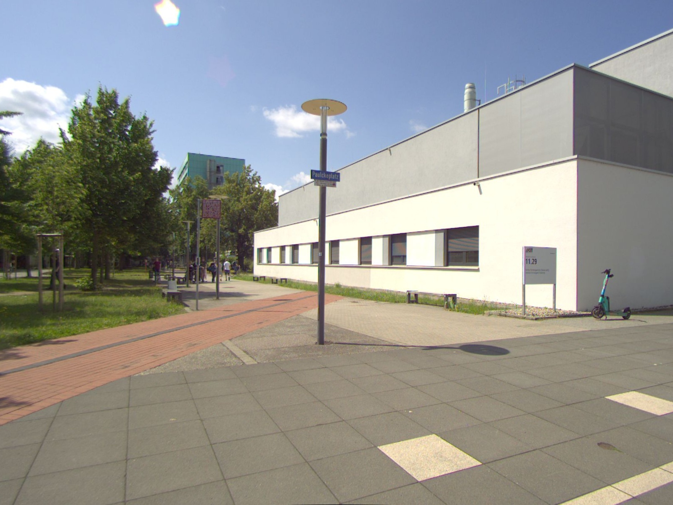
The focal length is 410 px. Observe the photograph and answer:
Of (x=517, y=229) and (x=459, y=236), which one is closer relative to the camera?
(x=517, y=229)

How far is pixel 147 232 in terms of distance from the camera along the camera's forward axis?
19.1m

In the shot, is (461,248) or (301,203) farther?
(301,203)

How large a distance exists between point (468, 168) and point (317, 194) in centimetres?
1356

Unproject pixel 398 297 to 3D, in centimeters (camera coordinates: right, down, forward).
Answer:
(244, 171, 1636)

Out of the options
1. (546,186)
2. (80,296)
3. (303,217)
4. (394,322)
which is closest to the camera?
(394,322)

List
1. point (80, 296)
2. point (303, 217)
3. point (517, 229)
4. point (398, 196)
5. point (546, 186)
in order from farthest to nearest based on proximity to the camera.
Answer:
point (303, 217)
point (398, 196)
point (80, 296)
point (517, 229)
point (546, 186)

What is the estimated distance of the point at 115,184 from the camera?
1739 centimetres

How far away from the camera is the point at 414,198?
18.9 metres

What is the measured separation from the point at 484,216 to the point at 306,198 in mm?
23069

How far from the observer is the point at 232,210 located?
2400 inches

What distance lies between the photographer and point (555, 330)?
8.58m

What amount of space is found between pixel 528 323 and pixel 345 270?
15864 millimetres

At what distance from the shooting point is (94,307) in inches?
448

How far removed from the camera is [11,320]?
893 centimetres

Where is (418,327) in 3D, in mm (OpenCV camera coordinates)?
(1747, 1534, 8769)

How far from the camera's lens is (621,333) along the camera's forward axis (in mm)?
8211

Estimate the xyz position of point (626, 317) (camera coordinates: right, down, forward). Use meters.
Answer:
(7.52, 1.62, 10.62)

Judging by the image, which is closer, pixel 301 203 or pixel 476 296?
pixel 476 296

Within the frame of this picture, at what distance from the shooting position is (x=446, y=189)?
17.0m

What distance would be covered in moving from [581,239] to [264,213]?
51.9m

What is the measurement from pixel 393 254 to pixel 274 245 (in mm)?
18638

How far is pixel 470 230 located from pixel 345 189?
1489cm
